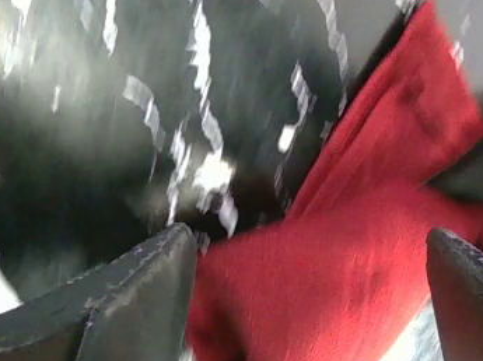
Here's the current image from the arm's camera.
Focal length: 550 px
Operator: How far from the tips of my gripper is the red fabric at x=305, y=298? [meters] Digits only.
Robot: 0.017
